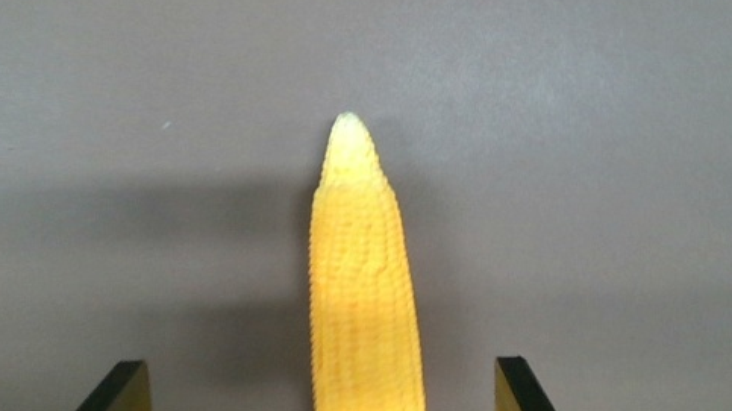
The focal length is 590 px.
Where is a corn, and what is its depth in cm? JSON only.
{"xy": [367, 369], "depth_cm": 24.2}
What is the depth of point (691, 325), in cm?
28.2
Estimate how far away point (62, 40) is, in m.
0.282
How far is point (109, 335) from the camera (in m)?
0.287
